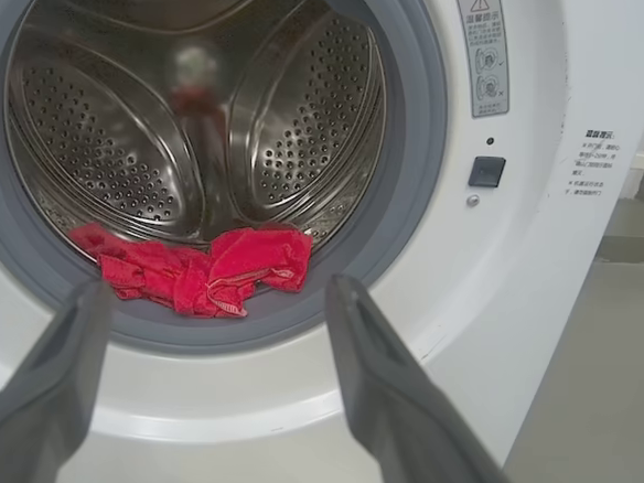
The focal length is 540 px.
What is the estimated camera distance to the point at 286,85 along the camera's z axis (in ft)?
2.259

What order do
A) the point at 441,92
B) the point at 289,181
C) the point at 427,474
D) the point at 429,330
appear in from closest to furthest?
the point at 427,474, the point at 441,92, the point at 429,330, the point at 289,181

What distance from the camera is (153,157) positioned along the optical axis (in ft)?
2.276

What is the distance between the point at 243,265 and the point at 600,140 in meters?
0.268

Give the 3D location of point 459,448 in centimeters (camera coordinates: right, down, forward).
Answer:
(1.7, 2.6, 7.0)

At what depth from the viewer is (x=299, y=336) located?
43.5 cm

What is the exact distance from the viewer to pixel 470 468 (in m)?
0.068

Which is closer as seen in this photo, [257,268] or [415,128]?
[415,128]

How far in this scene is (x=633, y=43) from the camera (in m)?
0.363

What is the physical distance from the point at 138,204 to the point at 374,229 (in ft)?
1.411

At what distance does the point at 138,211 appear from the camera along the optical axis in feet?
2.386

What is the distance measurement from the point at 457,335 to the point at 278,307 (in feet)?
0.452

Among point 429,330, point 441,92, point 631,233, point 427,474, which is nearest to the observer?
point 427,474

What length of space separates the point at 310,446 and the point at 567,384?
66.0 cm

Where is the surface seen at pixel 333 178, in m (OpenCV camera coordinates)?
(0.014, -0.086, 0.759)

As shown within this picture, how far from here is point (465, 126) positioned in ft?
1.254

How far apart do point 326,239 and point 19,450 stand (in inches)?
15.23

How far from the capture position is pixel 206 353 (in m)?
0.420

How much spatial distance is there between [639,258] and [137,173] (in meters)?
1.291

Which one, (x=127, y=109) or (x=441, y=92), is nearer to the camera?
(x=441, y=92)

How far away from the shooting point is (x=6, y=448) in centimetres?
6.4

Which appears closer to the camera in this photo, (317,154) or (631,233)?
(317,154)

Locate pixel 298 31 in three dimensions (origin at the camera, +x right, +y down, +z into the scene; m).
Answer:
(-0.029, -0.254, 0.661)
